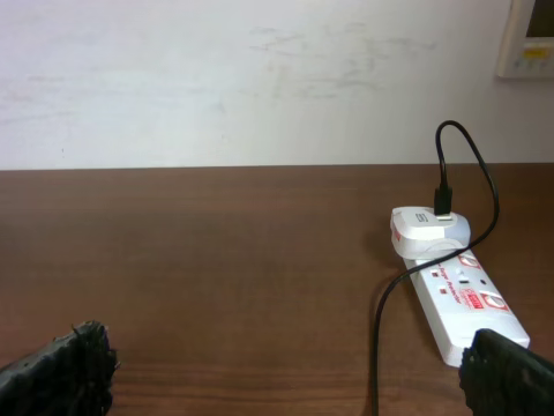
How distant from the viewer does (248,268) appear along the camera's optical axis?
0.39 meters

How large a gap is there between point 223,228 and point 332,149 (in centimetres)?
24.7

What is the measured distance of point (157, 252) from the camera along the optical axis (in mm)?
425

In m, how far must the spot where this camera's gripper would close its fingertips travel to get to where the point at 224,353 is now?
0.23

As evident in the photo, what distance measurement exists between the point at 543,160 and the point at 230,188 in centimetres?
52.2

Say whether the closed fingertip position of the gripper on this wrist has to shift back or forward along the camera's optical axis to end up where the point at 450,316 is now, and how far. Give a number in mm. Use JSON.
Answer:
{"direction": "forward", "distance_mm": 196}

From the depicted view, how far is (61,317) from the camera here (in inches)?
13.50

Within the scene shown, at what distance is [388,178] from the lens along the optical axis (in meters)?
0.57

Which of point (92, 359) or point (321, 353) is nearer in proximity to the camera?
point (92, 359)

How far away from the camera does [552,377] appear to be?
0.07 m

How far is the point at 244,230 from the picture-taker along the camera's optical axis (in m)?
0.46

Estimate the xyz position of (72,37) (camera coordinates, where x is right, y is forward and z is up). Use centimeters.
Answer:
(-29.2, 54.0, 24.3)

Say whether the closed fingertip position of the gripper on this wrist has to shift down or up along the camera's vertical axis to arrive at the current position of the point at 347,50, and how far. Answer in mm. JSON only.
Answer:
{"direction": "up", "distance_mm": 263}

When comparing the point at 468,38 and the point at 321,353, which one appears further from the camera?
the point at 468,38

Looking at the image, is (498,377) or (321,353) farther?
(321,353)

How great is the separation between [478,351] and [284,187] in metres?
0.47

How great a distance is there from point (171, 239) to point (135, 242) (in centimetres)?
4.1

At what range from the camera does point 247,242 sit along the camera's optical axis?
0.44 m

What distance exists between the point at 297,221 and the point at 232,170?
189mm

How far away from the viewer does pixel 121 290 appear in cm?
37.2

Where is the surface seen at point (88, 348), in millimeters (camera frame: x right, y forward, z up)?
(-43, 86, -32)

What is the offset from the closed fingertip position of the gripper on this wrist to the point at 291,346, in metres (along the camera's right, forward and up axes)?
(0.008, 0.210, -0.078)

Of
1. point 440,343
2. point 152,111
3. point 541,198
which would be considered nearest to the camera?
point 440,343

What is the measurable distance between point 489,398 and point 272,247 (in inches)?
13.68

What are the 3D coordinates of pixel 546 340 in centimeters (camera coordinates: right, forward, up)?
(22.3, 29.8, -10.9)

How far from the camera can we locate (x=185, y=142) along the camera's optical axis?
2.010 ft

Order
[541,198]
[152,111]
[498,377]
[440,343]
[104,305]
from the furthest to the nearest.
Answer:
[152,111] → [541,198] → [104,305] → [440,343] → [498,377]
